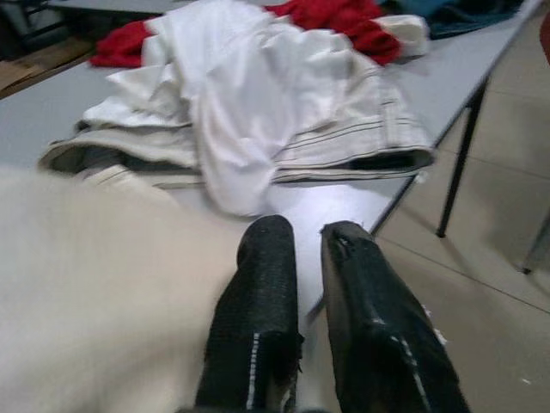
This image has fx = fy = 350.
The estimated depth of the surface at x=348, y=66 from the camera is 38.5 centimetres.
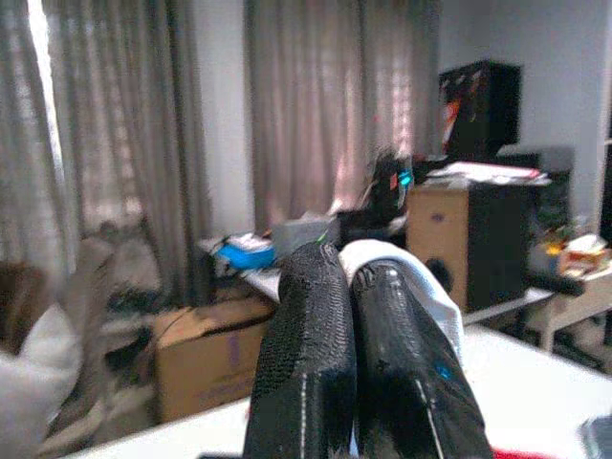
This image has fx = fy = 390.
The estimated depth of the surface at x=467, y=387 from the camera is 6.4 centimetres.
